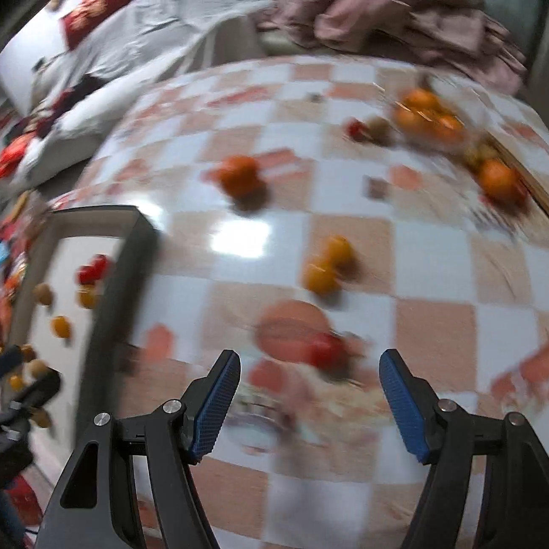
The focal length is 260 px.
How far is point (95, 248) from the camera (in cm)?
20.6
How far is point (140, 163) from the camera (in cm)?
25.0
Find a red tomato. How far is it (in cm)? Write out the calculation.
Pixel: (327, 347)
Edge pixels: (327, 370), (328, 332)
Size in the image = √((328 - 327)² + (370 - 332)²) = 38 px
True size ≈ 2.2 cm
Depth = focal length × true size / size in the image = 260 × 2.2 / 38 = 15.1 cm
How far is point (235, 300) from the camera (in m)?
0.176
